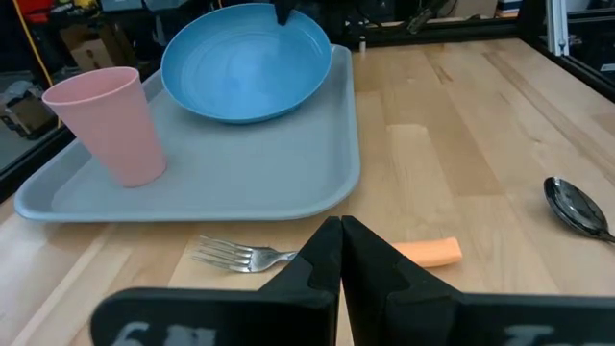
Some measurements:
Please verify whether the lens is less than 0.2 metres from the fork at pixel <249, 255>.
no
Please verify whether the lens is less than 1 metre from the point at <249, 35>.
yes
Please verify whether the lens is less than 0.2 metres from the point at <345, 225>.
yes
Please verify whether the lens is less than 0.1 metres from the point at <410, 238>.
no
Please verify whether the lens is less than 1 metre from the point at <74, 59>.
no
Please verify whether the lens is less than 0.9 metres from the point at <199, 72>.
yes
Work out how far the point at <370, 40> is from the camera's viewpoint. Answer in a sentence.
As far as I can tell, the point at <370, 40> is 0.570 metres from the camera.
